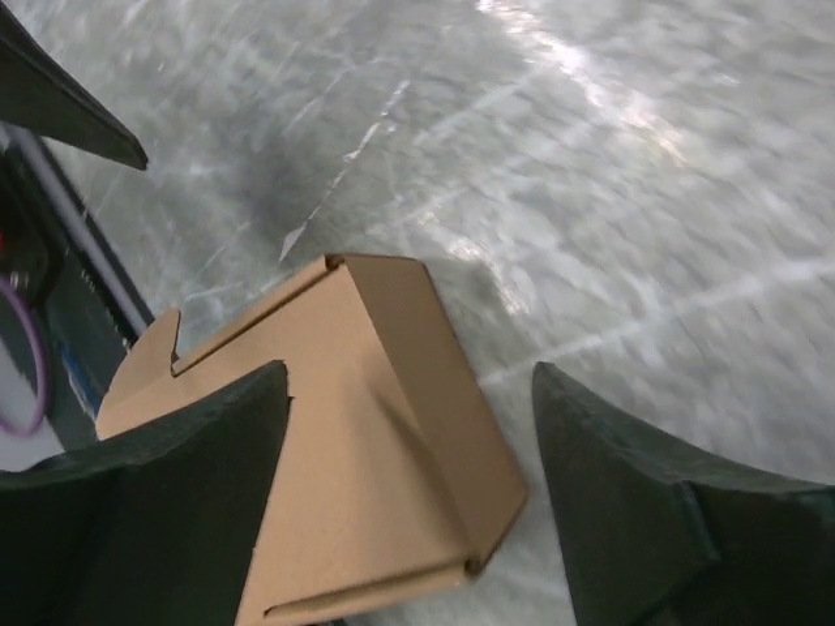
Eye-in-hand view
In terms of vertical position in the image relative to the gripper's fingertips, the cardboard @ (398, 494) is further down.
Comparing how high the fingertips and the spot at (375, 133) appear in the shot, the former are lower.
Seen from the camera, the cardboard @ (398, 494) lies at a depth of 166 mm.
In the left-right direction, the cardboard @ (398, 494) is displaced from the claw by 4 mm left.
